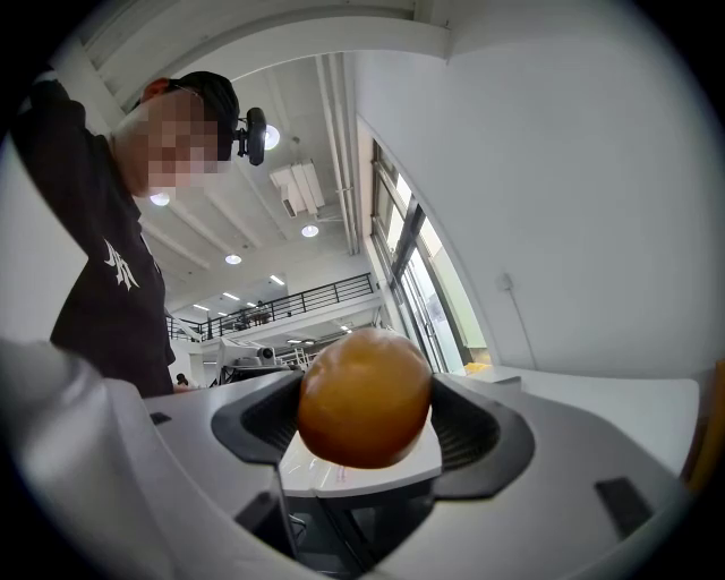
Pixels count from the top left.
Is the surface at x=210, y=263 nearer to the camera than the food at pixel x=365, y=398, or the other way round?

the food at pixel x=365, y=398

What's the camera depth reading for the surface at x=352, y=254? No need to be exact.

roughly 5.7 m

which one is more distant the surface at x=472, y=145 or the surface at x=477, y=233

the surface at x=477, y=233

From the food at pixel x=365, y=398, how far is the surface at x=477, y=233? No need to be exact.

roughly 1.2 m

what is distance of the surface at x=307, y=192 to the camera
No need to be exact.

roughly 3.9 m

